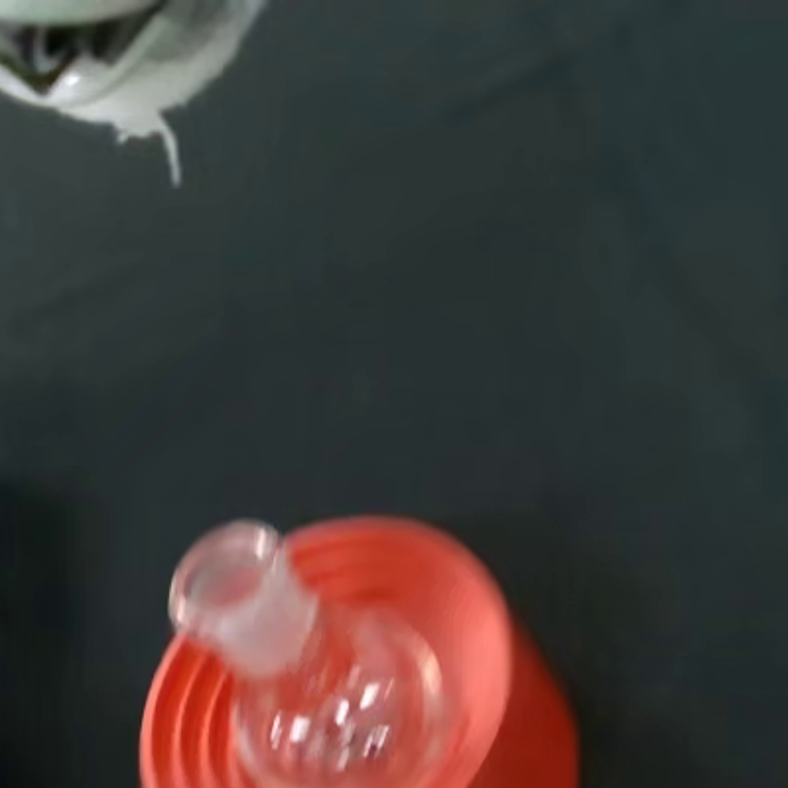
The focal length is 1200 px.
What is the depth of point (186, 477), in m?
0.415
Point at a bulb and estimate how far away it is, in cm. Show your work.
Position in the image: (337, 680)
Edge pixels: (235, 700), (401, 618)
Apparent size = √((401 − 235)² + (700 − 618)²) = 185 px
True size ≈ 4.3 cm
Depth = focal length × true size ÷ apparent size = 1200 × 4.3 ÷ 185 = 27.9 cm
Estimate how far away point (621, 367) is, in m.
0.367
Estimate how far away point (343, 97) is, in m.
0.527
